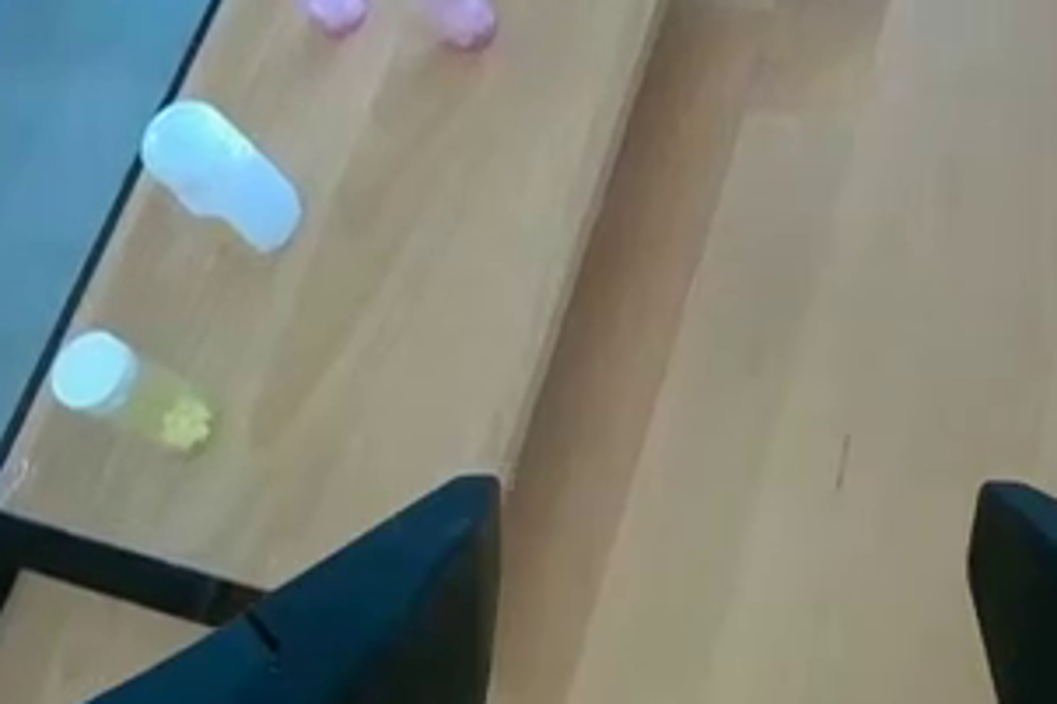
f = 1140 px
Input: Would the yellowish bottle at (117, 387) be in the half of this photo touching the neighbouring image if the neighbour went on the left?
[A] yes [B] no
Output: [A] yes
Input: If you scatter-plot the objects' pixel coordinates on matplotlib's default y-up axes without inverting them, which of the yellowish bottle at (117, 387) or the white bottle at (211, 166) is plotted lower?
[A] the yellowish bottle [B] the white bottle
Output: [B] the white bottle
